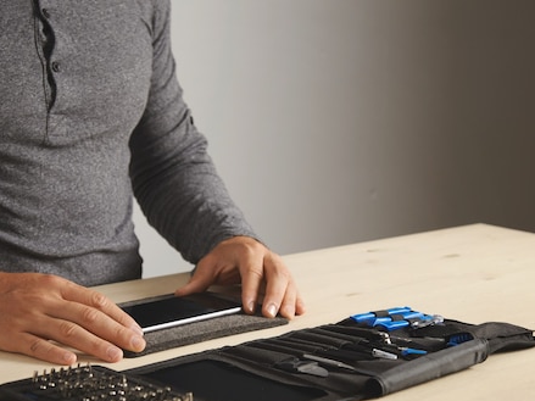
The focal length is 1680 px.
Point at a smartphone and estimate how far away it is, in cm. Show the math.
Pixel: (178, 310)
Endpoints: (124, 311), (240, 305)
Apparent size = sqrt((240 - 124)**2 + (311 - 305)**2) = 116 px
True size ~ 10.5 cm
Depth = focal length * true size / apparent size = 1680 * 10.5 / 116 = 152.1 cm
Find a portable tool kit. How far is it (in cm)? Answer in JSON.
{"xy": [233, 385], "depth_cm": 131.7}
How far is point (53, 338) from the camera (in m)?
1.41
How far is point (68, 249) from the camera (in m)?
1.77
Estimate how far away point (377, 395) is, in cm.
130.4
